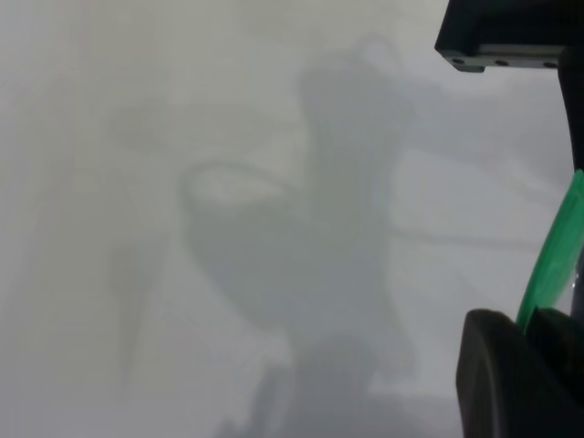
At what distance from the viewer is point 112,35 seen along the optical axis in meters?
0.278

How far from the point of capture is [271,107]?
28.8cm

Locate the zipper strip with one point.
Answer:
[552,265]

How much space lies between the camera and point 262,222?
0.905 ft

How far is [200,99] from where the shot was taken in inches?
11.09

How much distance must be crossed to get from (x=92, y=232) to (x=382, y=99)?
16.0cm

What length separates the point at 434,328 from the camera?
27.1 cm

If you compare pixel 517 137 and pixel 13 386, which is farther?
pixel 517 137

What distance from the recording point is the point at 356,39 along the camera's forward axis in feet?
0.981

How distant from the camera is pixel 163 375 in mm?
243

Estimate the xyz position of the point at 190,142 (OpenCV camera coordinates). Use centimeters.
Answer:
(-5.4, -4.1, 27.8)

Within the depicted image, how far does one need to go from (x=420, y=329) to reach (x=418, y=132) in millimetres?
102

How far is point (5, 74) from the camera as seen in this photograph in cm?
26.5

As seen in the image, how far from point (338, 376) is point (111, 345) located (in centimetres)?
10.3

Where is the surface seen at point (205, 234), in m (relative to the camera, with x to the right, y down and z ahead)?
(-0.045, 0.004, 0.271)

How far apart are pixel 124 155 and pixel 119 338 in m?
0.087
